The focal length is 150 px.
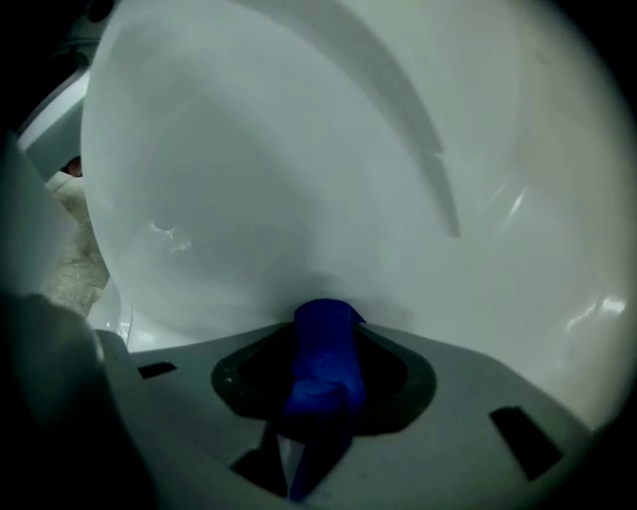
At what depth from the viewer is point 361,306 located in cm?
9.1

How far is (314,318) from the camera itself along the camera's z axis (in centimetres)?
9.2

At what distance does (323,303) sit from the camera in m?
0.087

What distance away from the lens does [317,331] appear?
0.280 ft
